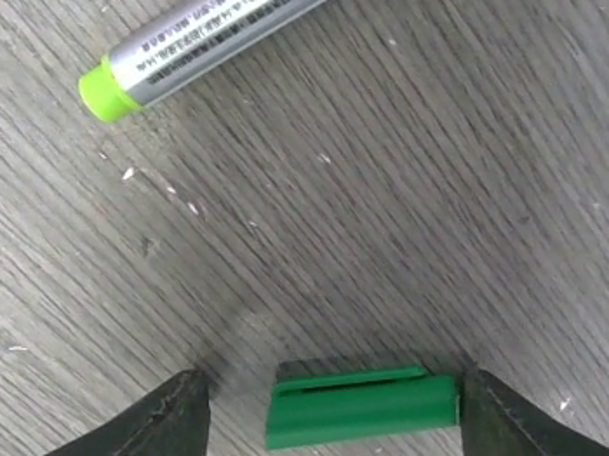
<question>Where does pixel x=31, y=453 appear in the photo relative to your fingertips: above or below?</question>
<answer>below</answer>
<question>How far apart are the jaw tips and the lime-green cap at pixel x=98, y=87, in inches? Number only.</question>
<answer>2.9</answer>
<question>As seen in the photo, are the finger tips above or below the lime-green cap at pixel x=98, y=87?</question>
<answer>below</answer>
